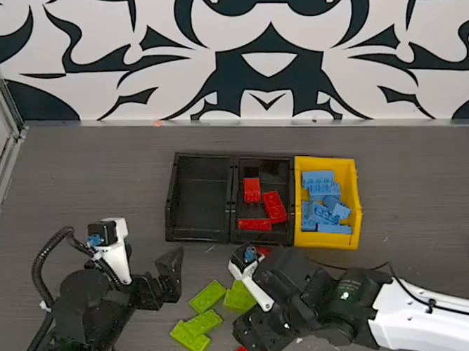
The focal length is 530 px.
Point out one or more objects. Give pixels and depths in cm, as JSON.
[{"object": "green small lego brick", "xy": [210, 294], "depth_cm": 95.9}]
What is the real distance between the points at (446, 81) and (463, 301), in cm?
79.0
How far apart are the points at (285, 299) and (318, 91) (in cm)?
69.5
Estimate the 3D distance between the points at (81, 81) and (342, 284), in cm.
81.9
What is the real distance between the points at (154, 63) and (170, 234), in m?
0.39
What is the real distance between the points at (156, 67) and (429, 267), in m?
0.70
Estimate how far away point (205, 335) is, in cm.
90.0
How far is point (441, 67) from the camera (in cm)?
118.6
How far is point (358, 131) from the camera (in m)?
1.27
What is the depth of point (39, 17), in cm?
107.0
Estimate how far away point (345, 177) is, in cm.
108.4
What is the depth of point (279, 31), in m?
1.11
